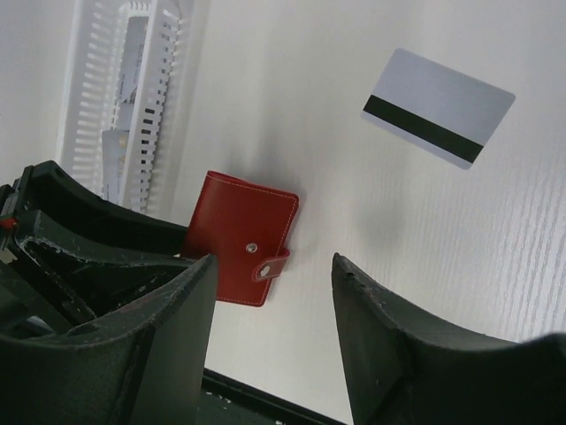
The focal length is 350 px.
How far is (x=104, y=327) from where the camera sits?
0.074m

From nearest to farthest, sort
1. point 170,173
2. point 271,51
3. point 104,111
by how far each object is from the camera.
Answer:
point 271,51 < point 170,173 < point 104,111

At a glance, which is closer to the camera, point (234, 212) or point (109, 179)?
point (234, 212)

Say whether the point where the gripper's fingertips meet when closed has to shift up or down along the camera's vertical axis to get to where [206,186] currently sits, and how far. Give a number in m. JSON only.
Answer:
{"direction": "up", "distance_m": 0.041}

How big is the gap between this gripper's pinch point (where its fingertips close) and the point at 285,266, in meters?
0.149

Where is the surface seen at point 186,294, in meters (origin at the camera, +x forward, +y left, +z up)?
(0.098, 0.027, -0.022)

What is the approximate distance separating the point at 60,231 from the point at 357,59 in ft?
0.751

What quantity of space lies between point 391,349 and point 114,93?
389 millimetres

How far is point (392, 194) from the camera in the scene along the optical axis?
254 mm

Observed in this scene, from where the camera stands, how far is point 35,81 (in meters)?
0.428

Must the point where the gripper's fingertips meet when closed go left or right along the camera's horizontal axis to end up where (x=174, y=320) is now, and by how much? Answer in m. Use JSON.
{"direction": "left", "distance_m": 0.023}

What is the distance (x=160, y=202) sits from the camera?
353 millimetres

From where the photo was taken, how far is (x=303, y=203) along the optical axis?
0.933 ft

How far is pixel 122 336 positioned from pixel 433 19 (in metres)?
0.265

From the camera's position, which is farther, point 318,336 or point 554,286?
point 318,336

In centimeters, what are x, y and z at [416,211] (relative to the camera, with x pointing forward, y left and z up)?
(24.8, -9.5, 0.3)

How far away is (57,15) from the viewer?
40.1cm

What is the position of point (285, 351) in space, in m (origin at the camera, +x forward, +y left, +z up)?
(0.303, -0.002, -0.119)

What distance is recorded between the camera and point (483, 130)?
0.226 metres

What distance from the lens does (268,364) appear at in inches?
12.28

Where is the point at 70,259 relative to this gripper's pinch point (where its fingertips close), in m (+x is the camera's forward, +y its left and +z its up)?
(0.041, 0.114, -0.004)

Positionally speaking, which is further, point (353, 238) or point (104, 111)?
point (104, 111)

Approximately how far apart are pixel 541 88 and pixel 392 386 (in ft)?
0.739

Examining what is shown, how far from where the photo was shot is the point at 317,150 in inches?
10.87

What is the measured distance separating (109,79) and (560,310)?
0.440m

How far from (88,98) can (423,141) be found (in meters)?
0.329

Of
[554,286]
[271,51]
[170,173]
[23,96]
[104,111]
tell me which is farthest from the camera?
[23,96]
